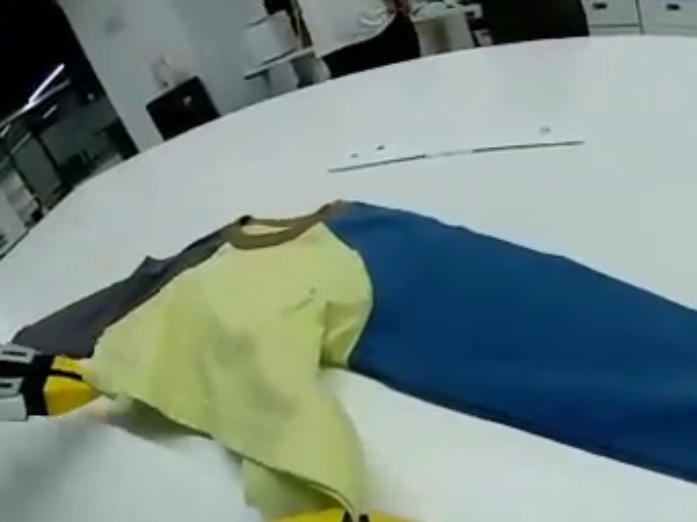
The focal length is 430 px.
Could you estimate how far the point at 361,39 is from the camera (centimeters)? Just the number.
135.0

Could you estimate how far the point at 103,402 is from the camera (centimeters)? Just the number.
31.3

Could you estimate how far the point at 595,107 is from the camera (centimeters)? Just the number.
44.6

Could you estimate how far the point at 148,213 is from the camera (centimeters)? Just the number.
71.5

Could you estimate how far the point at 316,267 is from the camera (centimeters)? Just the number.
34.5

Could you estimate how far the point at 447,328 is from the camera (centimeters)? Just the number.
24.8

